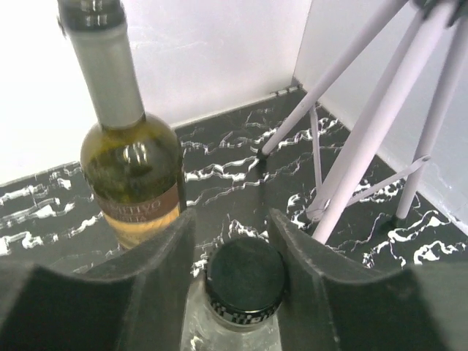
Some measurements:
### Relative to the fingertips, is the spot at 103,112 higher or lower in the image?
higher

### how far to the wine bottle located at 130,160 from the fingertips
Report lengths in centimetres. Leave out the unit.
8

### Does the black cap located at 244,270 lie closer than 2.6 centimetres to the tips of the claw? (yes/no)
no

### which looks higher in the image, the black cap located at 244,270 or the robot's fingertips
the robot's fingertips

